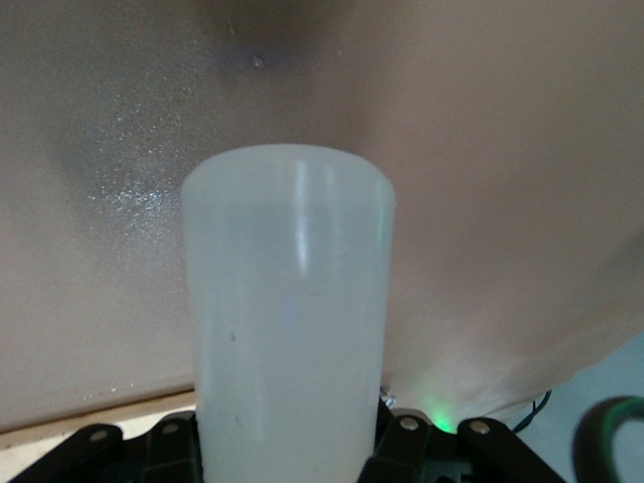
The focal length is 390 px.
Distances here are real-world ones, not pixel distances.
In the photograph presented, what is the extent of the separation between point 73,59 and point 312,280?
129 mm

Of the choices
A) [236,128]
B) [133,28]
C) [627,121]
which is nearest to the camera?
[133,28]

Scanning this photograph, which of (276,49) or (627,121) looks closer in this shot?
(276,49)

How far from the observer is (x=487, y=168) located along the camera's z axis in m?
0.272

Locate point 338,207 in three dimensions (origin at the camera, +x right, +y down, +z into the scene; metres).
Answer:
(0.004, -0.011, 0.117)

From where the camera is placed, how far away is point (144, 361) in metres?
0.318

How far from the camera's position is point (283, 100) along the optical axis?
0.188 meters

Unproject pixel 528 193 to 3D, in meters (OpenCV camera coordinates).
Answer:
(0.163, -0.040, 0.310)

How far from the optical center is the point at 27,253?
207 mm

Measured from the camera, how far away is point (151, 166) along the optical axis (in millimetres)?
193

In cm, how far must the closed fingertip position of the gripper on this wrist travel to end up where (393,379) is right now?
41.3

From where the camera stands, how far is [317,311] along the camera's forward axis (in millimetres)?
116

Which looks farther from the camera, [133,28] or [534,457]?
[133,28]

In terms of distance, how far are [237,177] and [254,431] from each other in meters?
0.076

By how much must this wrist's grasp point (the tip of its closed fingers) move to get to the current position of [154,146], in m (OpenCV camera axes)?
(-0.071, -0.106, 0.022)

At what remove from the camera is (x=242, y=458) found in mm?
117

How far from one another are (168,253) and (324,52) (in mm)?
147

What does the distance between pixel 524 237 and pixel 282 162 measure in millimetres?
318

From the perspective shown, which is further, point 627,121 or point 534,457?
point 627,121

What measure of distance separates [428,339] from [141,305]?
0.332 meters

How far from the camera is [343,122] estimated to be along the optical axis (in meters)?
0.208

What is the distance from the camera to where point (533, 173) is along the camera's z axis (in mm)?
293

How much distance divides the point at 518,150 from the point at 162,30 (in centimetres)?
23.1

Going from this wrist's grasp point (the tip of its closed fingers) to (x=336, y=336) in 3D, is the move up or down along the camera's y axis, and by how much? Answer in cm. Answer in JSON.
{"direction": "up", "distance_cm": 3.1}

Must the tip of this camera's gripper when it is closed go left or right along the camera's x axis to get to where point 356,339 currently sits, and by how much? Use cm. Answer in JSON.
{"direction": "right", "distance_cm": 2.1}

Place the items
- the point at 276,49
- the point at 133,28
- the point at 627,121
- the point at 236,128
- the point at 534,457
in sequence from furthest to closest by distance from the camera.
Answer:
the point at 627,121
the point at 236,128
the point at 276,49
the point at 133,28
the point at 534,457

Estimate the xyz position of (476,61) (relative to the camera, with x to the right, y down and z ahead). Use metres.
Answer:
(0.081, -0.097, 0.206)
